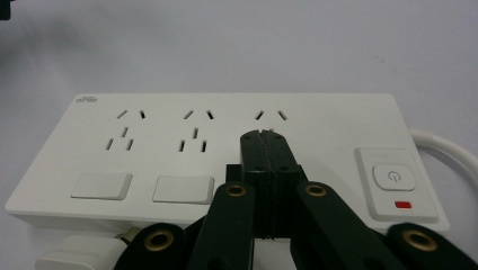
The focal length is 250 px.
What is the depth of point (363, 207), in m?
0.110
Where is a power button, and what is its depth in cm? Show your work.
Location: (394, 178)
Edge pixels: (373, 177), (413, 177)
Span in pixels = 413 − 373 = 40 px
Real span ≈ 1.8 cm
Depth = focal length × real span ÷ span in pixels = 250 × 1.8 ÷ 40 = 11.2 cm
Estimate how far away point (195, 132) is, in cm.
14.4
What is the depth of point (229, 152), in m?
0.133
